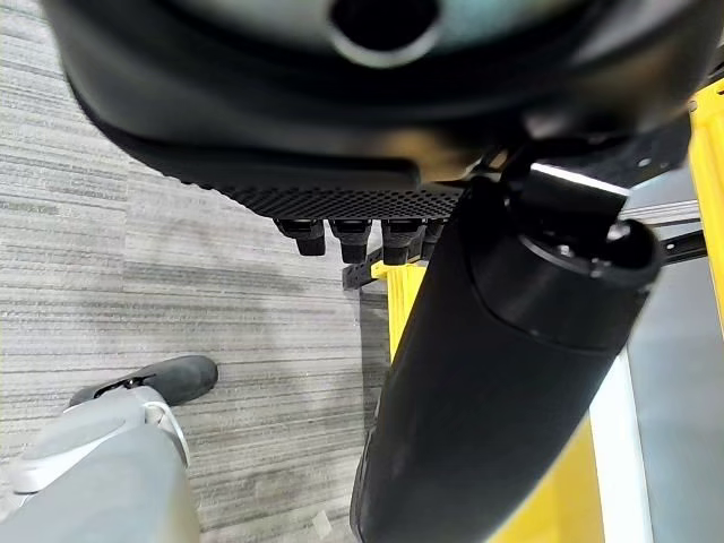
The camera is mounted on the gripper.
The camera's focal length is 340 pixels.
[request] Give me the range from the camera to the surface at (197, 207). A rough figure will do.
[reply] about 58 cm
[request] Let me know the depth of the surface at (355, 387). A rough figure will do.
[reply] about 66 cm
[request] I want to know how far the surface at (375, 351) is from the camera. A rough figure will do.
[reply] about 69 cm
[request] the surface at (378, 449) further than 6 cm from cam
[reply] yep
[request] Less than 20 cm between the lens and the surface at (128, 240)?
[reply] nope
